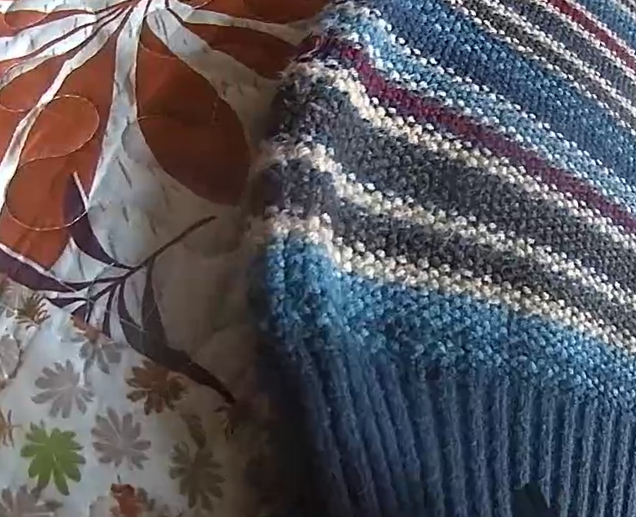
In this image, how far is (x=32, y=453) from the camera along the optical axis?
0.289ft

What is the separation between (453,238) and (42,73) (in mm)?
131

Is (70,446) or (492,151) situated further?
(492,151)

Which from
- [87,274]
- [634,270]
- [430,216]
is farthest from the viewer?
[634,270]

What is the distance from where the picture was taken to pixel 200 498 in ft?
0.33

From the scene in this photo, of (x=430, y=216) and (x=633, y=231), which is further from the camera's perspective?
(x=633, y=231)

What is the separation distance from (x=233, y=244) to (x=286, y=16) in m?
0.08

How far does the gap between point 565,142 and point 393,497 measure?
0.14m

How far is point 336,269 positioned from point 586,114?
0.13 m

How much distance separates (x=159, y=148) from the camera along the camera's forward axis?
0.443 feet

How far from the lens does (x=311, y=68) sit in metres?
0.13

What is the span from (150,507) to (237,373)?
39mm

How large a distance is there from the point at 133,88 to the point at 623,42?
9.00 inches

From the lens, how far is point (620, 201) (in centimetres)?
17.5

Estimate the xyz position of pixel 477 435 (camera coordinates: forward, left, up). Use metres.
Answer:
(0.122, -0.040, -0.045)

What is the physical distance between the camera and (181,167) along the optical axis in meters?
0.14

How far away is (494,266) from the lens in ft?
0.47

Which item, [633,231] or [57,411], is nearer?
[57,411]

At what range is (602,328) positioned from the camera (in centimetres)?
15.2

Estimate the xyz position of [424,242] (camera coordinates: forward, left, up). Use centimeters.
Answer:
(14.0, -2.9, 0.5)

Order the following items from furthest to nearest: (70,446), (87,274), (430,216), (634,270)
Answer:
(634,270)
(430,216)
(87,274)
(70,446)

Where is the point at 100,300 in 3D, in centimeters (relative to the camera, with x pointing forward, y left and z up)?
(11.6, 5.2, -0.7)

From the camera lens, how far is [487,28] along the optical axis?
17.6 centimetres
